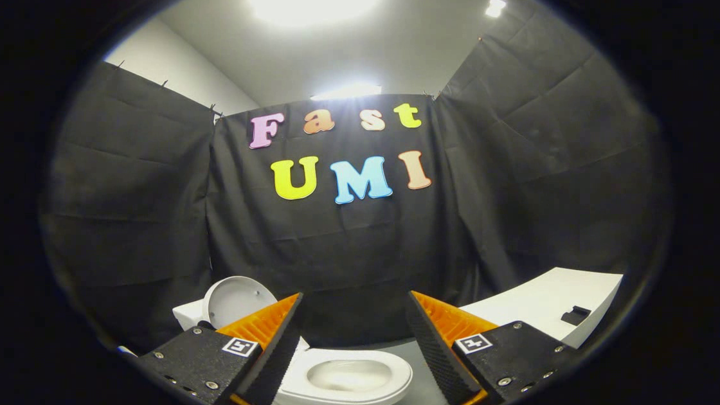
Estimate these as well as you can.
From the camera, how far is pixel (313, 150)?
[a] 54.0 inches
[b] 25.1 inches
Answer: a
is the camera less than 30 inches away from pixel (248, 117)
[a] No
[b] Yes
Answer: a
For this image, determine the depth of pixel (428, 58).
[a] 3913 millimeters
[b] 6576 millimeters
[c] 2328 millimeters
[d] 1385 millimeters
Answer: c
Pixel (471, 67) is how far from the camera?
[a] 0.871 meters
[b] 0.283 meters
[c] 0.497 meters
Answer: a
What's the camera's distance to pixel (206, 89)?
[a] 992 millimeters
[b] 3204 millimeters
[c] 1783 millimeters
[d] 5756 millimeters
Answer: c
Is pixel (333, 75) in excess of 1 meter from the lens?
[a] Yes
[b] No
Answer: a
